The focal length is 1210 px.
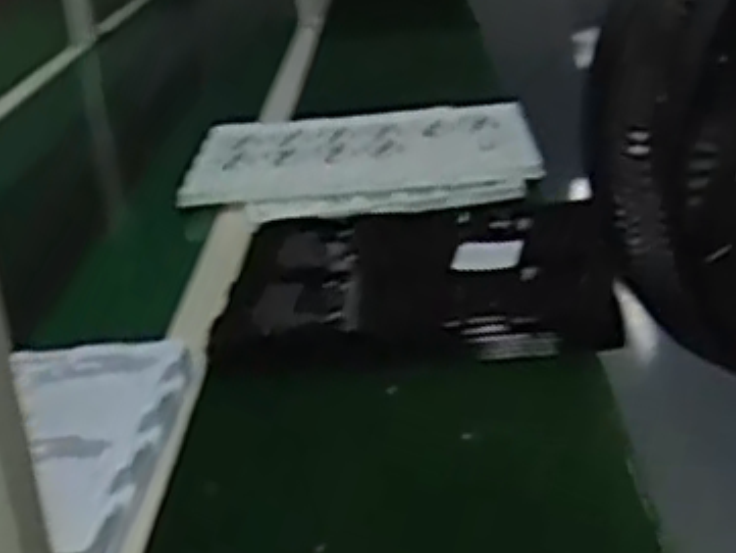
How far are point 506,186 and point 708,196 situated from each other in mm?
676

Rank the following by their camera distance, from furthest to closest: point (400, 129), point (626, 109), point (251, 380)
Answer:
point (400, 129) → point (251, 380) → point (626, 109)

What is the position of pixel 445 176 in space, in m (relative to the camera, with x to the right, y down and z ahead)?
(0.084, -0.109, 1.317)

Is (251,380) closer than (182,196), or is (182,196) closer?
(251,380)

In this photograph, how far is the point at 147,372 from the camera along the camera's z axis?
2.756 ft

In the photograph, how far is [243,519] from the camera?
80.5 cm

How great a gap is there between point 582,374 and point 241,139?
62.2 centimetres

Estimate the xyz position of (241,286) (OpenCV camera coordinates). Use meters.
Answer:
(-0.102, 0.008, 0.983)

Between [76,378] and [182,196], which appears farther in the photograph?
[182,196]

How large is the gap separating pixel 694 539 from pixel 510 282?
0.993ft

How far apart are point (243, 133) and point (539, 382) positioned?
24.45 inches

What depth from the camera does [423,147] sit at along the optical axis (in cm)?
137.7

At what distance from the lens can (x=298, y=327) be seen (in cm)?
92.6

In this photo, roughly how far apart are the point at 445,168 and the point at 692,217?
71.1 cm

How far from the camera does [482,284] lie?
1018 millimetres

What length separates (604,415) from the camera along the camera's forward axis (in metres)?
0.88

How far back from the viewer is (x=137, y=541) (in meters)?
0.69

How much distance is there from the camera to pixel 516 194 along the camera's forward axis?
1.29m

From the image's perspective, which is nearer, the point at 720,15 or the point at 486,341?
the point at 720,15

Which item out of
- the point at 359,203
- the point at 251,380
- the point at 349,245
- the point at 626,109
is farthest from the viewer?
the point at 359,203

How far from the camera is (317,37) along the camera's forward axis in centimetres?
237.2

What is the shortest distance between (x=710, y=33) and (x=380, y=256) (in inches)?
18.16

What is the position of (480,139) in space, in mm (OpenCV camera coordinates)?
(132, -161, 1422)
